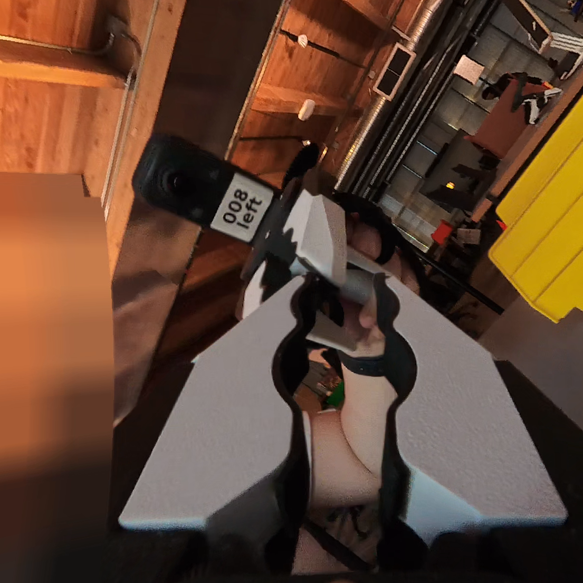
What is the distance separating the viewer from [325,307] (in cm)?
21.3

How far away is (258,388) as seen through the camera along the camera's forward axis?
0.289ft

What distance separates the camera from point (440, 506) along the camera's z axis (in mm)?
62

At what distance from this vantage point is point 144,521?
0.216 feet

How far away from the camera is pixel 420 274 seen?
1.009 ft

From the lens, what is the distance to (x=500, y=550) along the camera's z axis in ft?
0.178

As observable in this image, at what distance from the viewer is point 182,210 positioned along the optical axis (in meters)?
0.278
